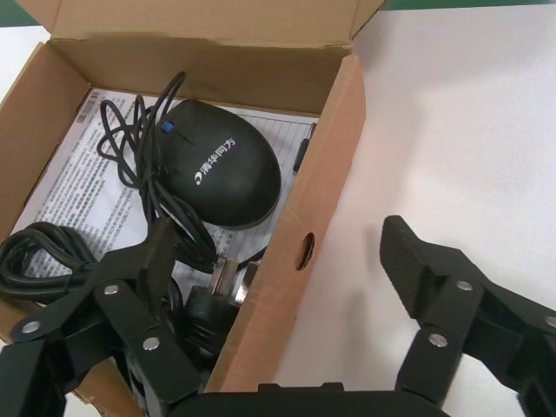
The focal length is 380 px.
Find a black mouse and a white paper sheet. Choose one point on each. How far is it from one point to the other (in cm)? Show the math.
Black mouse: at (221, 174), depth: about 20.1 cm
White paper sheet: at (80, 199), depth: about 28.8 cm
Gap in the image plane: about 11.6 cm
Depth gap = 28.8 - 20.1 = 8.7 cm
Straight-line distance = sqrt(gap in the image plane^2 + depth gap^2) = sqrt(11.6^2 + 8.7^2) = 14.5 cm
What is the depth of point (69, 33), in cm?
26.8
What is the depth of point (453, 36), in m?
0.225
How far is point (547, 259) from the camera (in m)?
0.173
